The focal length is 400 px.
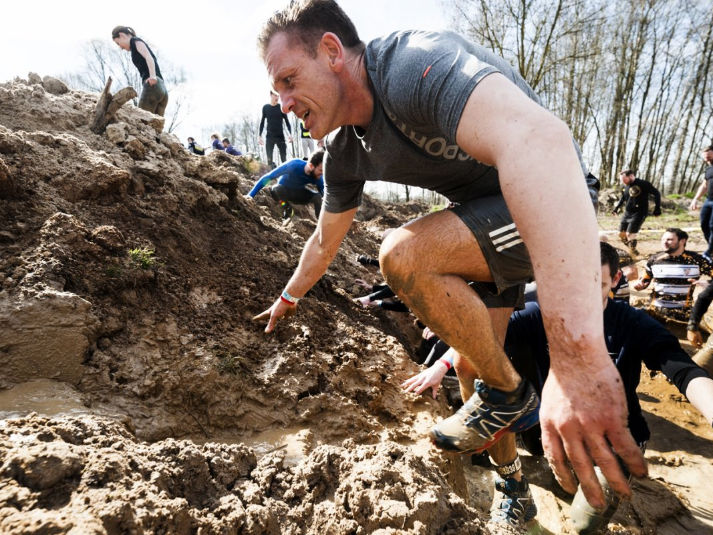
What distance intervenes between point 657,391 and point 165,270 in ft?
16.7

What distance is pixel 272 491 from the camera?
1.41 m

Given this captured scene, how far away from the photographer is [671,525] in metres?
2.62

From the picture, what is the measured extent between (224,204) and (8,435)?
10.00ft

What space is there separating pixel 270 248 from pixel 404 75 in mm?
2841

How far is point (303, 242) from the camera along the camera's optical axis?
473 cm

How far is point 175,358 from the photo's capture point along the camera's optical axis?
2388mm

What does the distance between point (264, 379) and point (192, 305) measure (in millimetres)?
753

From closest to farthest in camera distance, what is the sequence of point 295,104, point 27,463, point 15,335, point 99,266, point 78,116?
point 27,463
point 295,104
point 15,335
point 99,266
point 78,116

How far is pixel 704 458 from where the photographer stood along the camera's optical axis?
3.33 metres

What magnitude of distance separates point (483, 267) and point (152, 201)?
9.65 feet

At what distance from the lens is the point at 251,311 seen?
294cm

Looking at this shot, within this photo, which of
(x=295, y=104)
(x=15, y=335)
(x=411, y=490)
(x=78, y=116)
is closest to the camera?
(x=411, y=490)

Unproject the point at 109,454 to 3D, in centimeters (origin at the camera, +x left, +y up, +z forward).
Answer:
(73, -55, 119)

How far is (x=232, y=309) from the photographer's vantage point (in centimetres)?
288

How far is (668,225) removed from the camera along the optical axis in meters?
12.5

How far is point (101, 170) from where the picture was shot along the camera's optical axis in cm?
310

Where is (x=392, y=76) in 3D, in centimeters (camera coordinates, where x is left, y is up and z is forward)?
(-12, 61, 129)

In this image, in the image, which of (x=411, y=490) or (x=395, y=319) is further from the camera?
(x=395, y=319)

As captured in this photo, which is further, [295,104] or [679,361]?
[679,361]

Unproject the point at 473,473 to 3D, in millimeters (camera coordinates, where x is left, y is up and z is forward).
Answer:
(-861, -1512, 2950)

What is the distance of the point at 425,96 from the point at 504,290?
3.34 ft

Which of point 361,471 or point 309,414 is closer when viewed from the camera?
point 361,471
